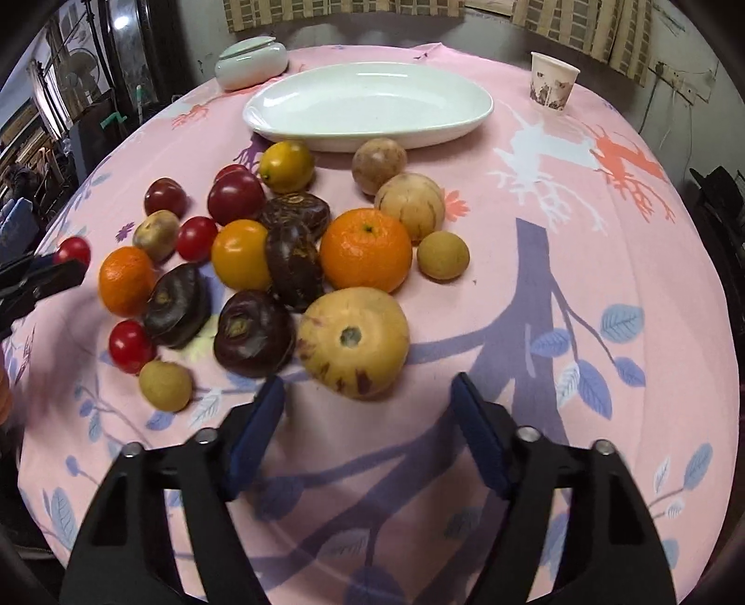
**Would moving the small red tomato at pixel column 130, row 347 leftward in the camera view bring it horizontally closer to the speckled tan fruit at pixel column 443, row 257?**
no

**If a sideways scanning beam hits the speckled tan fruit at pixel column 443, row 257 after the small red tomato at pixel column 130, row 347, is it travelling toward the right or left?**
right

